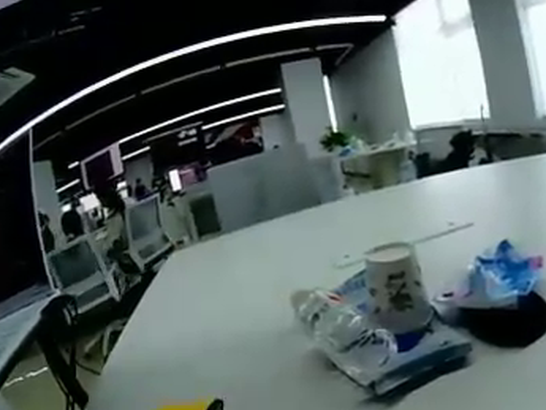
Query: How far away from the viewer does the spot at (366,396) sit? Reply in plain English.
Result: Looks like 253 millimeters.
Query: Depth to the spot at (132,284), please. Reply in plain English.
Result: Depth: 2687 millimeters.
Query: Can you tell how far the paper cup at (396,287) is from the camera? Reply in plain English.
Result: Somewhere near 302 millimeters.
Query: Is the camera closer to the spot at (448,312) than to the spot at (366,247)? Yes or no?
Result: Yes.
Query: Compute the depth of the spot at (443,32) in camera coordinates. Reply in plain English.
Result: 3159 millimeters.
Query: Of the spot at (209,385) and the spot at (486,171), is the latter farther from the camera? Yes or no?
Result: Yes.
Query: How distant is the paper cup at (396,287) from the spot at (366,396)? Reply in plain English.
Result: Roughly 111 millimeters.
